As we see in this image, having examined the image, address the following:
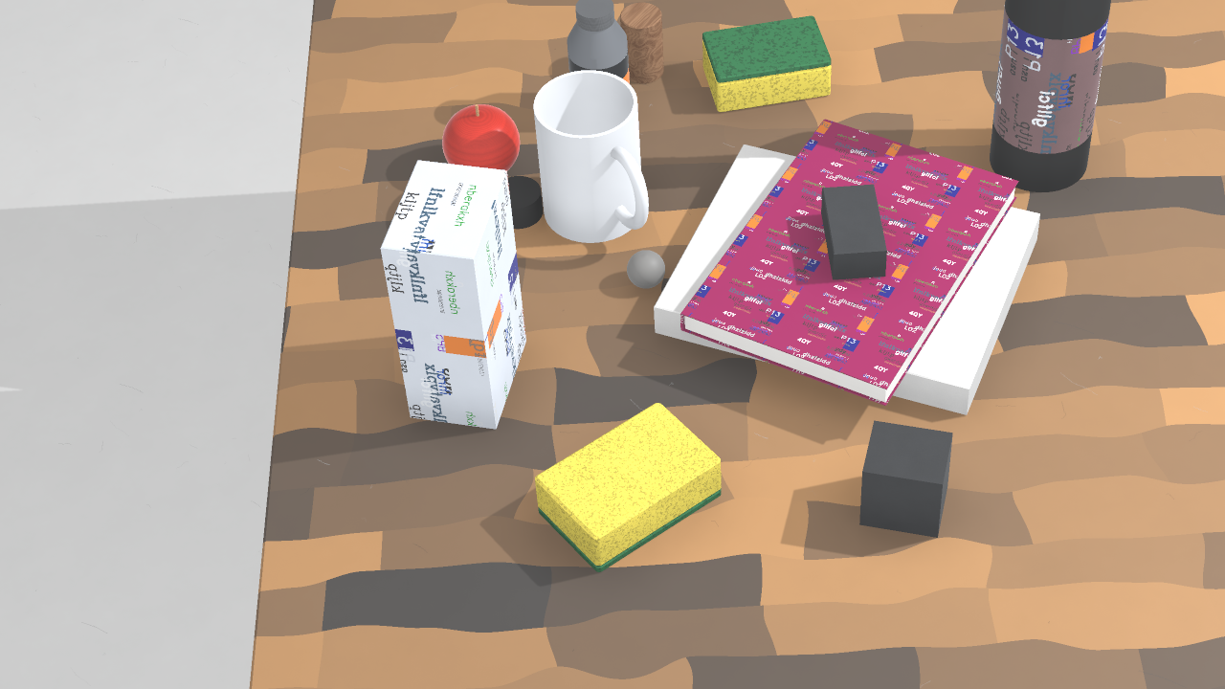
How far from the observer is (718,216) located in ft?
5.407

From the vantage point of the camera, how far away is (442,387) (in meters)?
1.529

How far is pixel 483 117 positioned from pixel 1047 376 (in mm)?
477

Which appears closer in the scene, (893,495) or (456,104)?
(893,495)

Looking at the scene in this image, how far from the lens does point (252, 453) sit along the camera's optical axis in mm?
2553

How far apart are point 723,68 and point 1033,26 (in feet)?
0.904

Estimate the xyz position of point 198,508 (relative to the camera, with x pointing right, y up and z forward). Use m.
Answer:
(-0.474, -0.188, 2.499)

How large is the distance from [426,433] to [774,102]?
0.432 metres

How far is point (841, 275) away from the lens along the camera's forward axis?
1567 mm

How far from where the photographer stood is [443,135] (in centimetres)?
171.1

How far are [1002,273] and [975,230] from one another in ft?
0.123

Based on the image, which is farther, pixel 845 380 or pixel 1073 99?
pixel 1073 99

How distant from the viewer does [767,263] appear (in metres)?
1.586

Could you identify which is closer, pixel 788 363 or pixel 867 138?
pixel 788 363

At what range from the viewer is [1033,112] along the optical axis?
1.636 m

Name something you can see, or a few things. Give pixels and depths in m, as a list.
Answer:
- sponge [767,63]: 1.755 m

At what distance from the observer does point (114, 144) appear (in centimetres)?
294.6

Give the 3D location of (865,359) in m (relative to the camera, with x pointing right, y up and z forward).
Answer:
(0.176, -0.010, 1.516)
